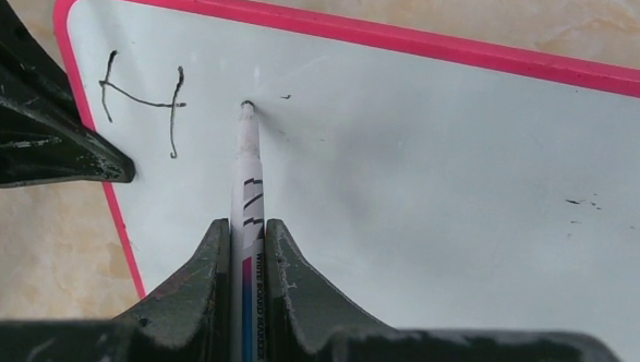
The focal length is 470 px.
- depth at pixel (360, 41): 15 cm.
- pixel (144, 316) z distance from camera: 7 cm.
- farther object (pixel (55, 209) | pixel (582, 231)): Pixel (55, 209).
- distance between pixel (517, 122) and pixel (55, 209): 38 cm.
